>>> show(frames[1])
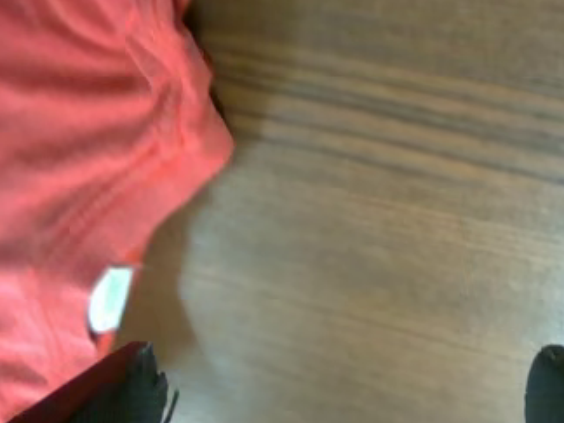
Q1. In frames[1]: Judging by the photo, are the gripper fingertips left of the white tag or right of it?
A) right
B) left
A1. A

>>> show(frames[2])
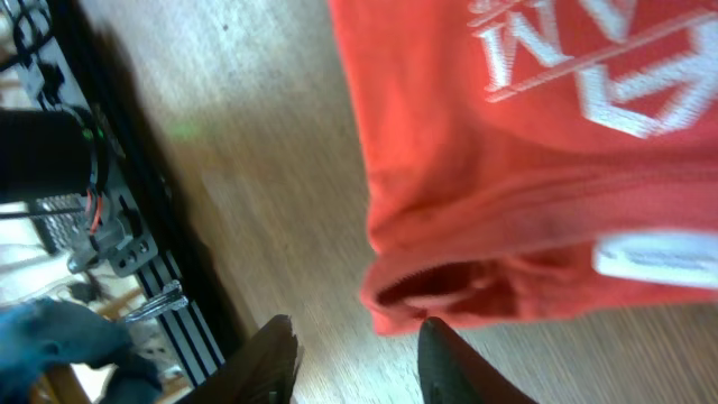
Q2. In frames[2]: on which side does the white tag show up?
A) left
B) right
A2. B

